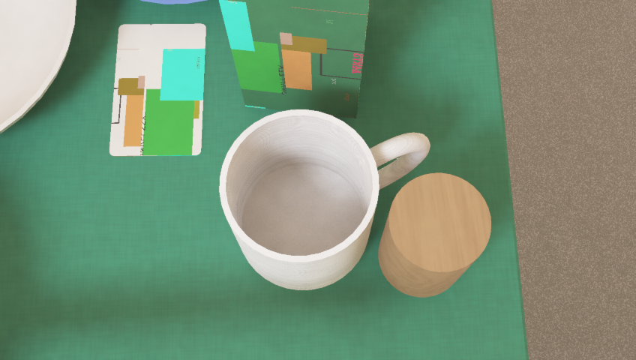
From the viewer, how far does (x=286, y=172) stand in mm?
452

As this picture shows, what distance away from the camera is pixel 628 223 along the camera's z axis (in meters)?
1.322

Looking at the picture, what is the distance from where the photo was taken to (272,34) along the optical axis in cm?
37.5

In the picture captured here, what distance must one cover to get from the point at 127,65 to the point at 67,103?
42 millimetres

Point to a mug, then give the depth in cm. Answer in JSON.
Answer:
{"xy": [308, 194], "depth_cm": 44.9}

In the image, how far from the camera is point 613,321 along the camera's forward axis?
1.275 metres

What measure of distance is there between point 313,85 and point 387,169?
62 mm

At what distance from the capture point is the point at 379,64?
1.564 ft

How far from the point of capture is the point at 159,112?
46.8cm

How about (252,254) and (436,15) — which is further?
(436,15)

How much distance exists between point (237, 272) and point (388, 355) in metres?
0.095

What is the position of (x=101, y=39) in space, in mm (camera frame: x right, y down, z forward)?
(-133, -87, 483)

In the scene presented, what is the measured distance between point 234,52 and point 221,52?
8.3 centimetres

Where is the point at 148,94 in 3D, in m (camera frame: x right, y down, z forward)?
(-0.102, -0.051, 0.471)

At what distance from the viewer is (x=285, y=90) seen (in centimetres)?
43.8

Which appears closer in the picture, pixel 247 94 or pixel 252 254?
pixel 252 254

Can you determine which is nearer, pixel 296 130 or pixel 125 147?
pixel 296 130

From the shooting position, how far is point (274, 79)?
425mm
